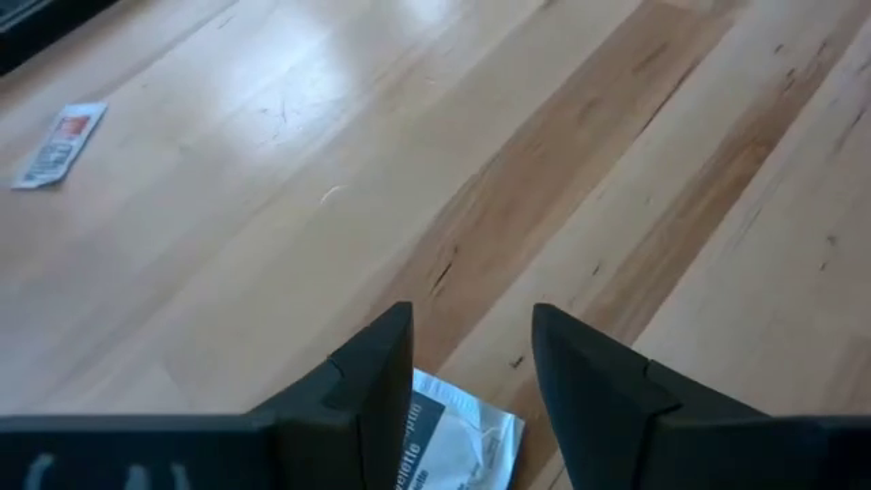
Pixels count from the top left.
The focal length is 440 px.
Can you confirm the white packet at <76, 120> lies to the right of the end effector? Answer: No
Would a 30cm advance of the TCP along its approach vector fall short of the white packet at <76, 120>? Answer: No
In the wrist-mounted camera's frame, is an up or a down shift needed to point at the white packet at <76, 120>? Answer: Up
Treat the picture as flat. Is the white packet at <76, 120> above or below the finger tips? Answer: Above
